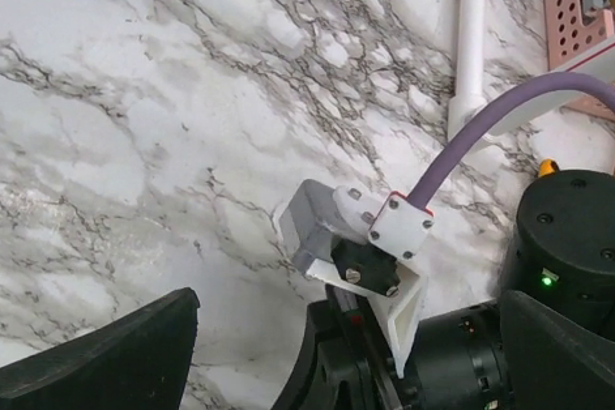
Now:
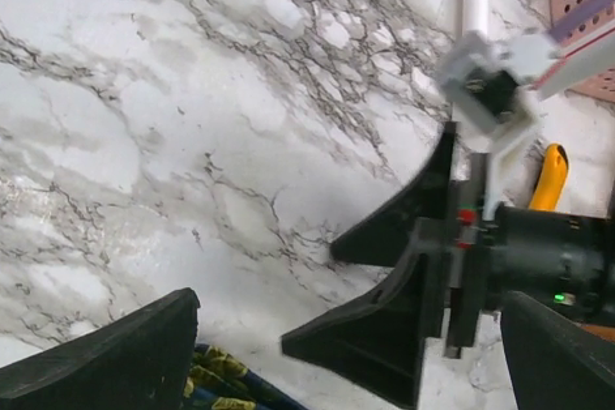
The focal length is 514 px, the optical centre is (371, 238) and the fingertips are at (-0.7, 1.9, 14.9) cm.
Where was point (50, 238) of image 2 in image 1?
[58, 248]
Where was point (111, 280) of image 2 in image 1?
[116, 288]
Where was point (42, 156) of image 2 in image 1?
[53, 170]
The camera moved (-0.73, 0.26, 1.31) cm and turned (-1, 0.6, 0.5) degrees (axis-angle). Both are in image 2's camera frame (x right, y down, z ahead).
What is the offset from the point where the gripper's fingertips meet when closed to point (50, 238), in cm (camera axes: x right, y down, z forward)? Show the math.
In image 1: (58, 248)
Lens distortion: small
With the camera's turn undone = (58, 248) rotated by (1, -0.6, -0.5) degrees = (51, 242)
Shift in y = 242 − 238 = 4 px, too small to triangulate
Depth ≈ 29.2 cm
Right of the camera ≈ -18.5 cm
Down from the camera ≈ 0.0 cm
From the fingertips = (right, down, depth) − fingertips = (-18.5, 0.0, 29.2) − (-0.7, 1.9, 14.9) = (-17.8, -1.9, 14.3) cm
Is that point where the fingertips would close? no
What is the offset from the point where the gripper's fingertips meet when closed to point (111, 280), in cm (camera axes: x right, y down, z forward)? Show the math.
In image 1: (116, 288)
Lens distortion: small
With the camera's turn undone = (116, 288) rotated by (1, -0.6, -0.5) degrees = (110, 281)
Shift in x = 110 − 111 = -1 px, too small to triangulate
Depth ≈ 30.4 cm
Right of the camera = (x − centre x) × depth / focal length = (111 − 371) × 30.4 / 514 = -15.4 cm
Down from the camera = (y − centre y) × depth / focal length = (280 − 238) × 30.4 / 514 = 2.5 cm
From the fingertips = (right, down, depth) − fingertips = (-15.4, 2.5, 30.4) − (-0.7, 1.9, 14.9) = (-14.7, 0.6, 15.5) cm
Is that point where the fingertips would close? no
